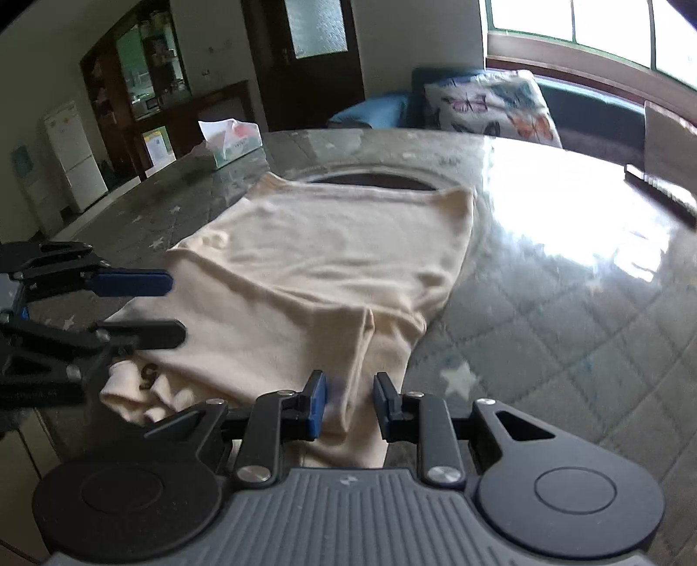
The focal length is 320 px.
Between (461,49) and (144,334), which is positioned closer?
(144,334)

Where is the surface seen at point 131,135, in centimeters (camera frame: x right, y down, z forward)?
(-176.6, -135.8, 193.1)

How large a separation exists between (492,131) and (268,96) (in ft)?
5.854

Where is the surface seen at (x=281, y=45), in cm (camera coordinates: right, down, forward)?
(-52.6, -200.9, 190.9)

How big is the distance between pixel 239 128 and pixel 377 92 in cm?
160.3

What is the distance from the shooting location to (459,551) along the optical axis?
0.120ft

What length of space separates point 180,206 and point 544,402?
1.684 ft

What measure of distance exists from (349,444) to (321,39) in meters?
2.712

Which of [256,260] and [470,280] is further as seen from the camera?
[256,260]

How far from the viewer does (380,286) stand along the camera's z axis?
0.242m

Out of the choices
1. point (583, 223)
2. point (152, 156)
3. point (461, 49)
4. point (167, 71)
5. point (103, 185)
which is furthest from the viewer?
point (152, 156)

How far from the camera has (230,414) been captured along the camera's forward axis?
0.087m

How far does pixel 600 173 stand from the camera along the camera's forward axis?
0.375m

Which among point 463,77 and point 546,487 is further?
point 463,77

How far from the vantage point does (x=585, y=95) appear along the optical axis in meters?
1.068

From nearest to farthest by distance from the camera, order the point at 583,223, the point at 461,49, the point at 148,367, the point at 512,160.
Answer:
the point at 148,367 < the point at 583,223 < the point at 512,160 < the point at 461,49

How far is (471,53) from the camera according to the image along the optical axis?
1.340 meters

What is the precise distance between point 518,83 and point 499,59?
24.06 inches

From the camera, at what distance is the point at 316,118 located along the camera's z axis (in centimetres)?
219.1

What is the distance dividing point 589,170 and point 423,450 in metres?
0.539

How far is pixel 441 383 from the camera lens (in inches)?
7.13

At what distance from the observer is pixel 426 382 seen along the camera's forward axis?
183mm

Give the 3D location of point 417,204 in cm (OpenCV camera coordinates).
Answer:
(7.5, -10.5, 33.3)
